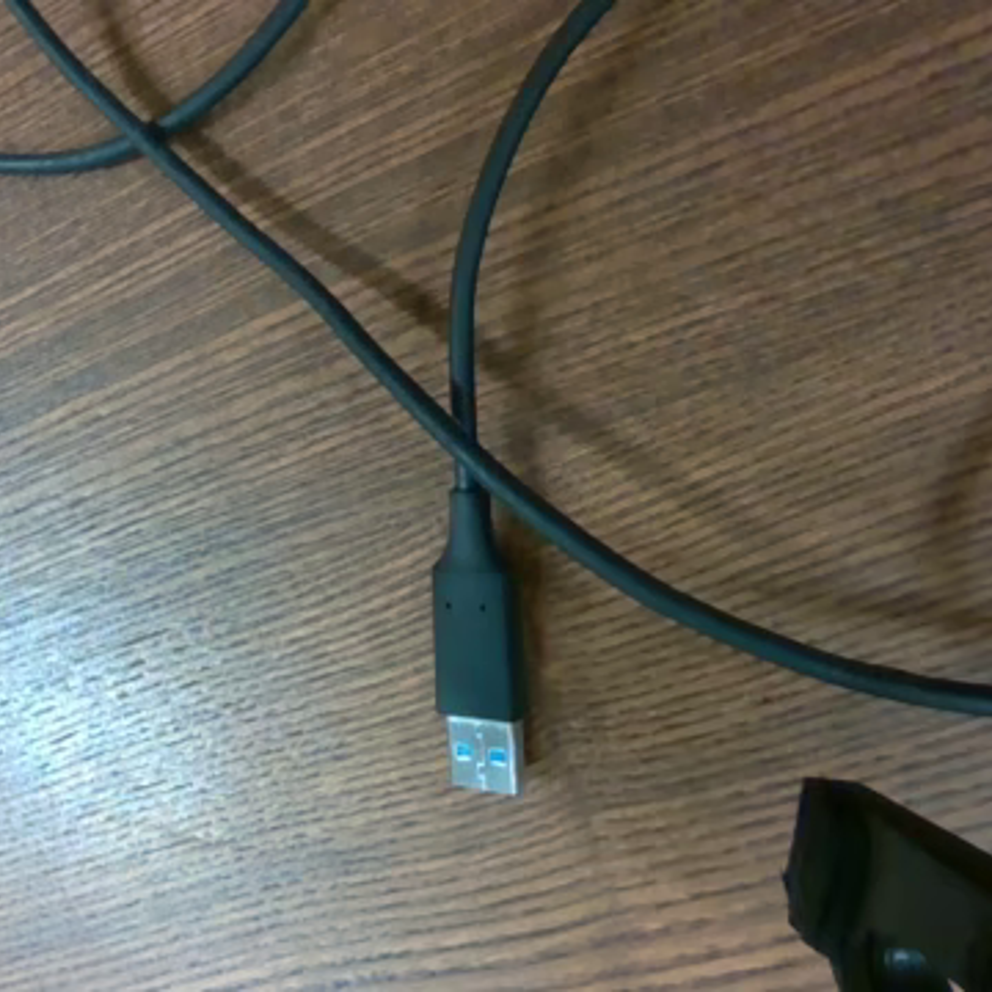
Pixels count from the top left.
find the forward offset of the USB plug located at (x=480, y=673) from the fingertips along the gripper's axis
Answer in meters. 0.05 m.
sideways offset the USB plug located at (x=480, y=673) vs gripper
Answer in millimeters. 16 mm to the right.
